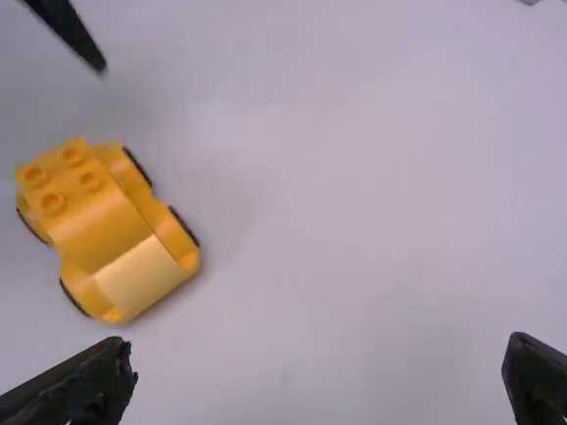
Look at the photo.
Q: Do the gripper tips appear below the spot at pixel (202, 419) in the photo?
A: no
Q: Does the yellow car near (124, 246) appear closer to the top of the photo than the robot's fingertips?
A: yes
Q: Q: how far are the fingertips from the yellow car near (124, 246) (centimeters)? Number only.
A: 11.5
